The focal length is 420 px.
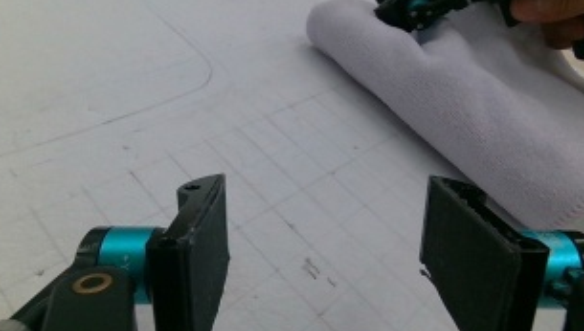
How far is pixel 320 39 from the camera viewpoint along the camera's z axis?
271mm

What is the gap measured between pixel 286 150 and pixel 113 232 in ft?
0.434

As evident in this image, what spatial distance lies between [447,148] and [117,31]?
0.198 meters

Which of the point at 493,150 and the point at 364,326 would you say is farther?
the point at 493,150

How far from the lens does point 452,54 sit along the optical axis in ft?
0.805

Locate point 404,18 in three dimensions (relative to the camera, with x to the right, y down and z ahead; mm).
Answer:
(71, -93, 267)

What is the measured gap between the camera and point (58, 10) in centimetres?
24.1

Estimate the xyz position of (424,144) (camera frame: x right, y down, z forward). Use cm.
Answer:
(7.6, -1.2, 24.2)

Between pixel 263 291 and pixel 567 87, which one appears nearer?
pixel 263 291

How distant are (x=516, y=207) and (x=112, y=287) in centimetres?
20.2

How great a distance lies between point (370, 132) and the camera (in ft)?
0.775

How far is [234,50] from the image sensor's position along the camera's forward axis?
26.0cm

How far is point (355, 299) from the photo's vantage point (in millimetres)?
155

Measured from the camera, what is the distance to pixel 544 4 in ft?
0.793

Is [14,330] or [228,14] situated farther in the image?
[228,14]

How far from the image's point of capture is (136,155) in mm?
177

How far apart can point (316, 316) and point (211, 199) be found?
0.078 meters

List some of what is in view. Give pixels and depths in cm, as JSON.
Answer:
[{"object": "towel", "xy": [491, 121], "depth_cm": 21.5}]
